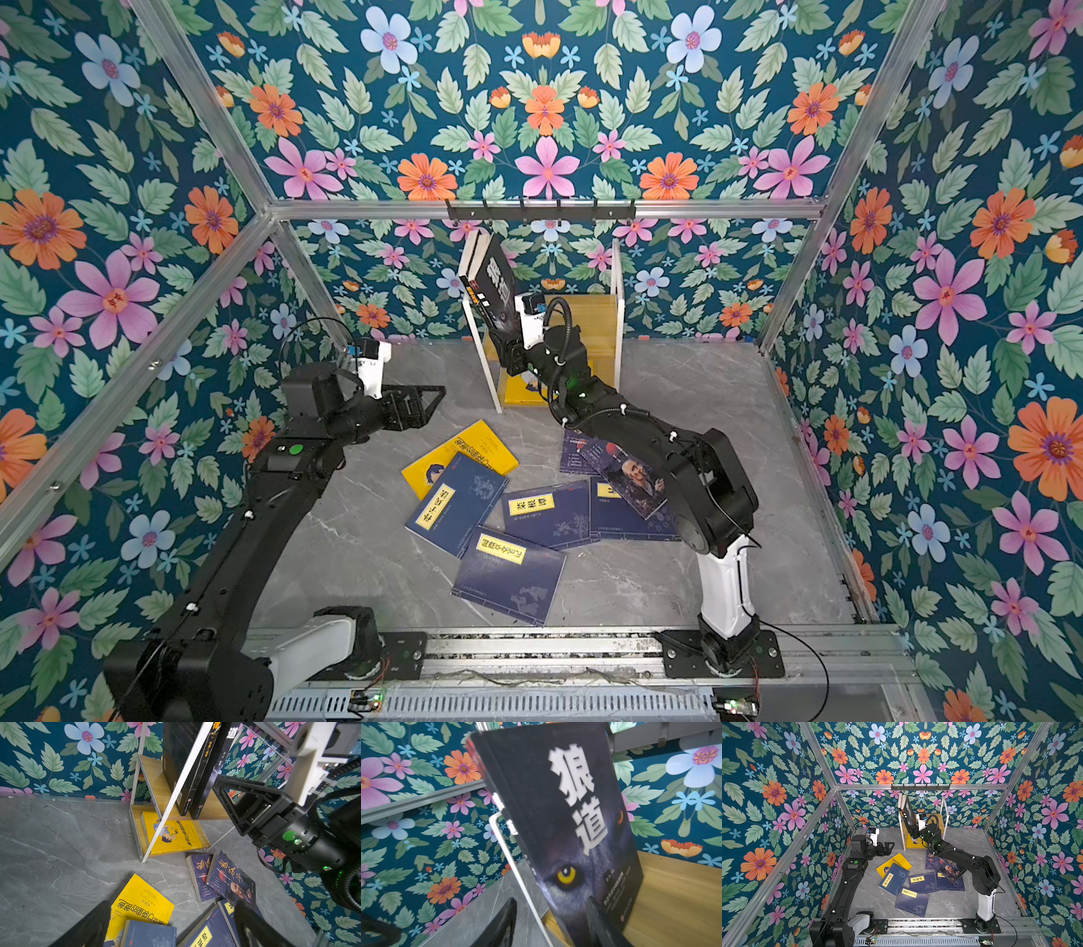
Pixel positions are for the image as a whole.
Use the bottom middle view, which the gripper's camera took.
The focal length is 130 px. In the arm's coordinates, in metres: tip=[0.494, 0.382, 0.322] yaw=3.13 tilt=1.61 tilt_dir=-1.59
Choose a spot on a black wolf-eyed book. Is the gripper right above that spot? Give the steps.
Black wolf-eyed book: pixel (566, 819)
Where the gripper would land: (548, 902)
Gap right in the picture ≈ 0.026 m
Gap up in the picture ≈ 0.038 m
Picture right, in the arm's axes = (cos(yaw), sin(yaw)) = (cos(3.13), sin(3.13)) = (-1.000, 0.012)
Picture up, in the arm's axes = (-sin(yaw), cos(yaw)) = (-0.012, -1.000)
Move = gap right × picture right + gap up × picture up = 0.026 × (-1.000, 0.012) + 0.038 × (-0.012, -1.000) = (-0.026, -0.038) m
Target = tip + move = (0.494, 0.382) + (-0.026, -0.038) = (0.468, 0.344) m
Distance to move = √((-0.026)² + (-0.038)²) = 0.046 m
Lined up (within 0.02 m)? 0.046 ≥ 0.02, so no
